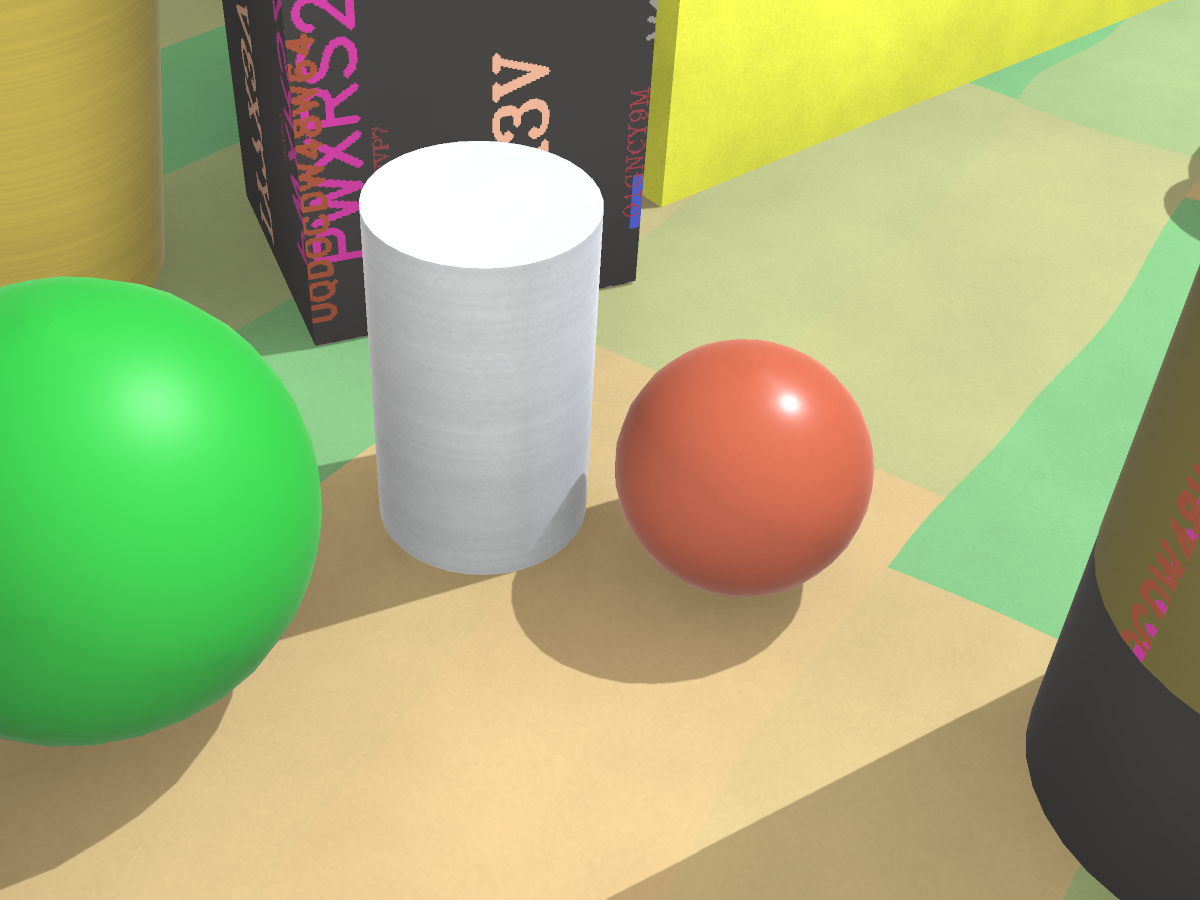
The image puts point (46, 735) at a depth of 7.6 inches.
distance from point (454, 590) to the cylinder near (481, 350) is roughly 1.9 inches
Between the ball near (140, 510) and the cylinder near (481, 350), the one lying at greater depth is the cylinder.
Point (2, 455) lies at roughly 6.9 inches from the camera.
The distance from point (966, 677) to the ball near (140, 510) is 5.3 inches.
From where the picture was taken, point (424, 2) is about 10.1 inches away.
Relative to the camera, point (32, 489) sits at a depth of 6.9 inches.
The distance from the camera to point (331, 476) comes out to 10.5 inches.
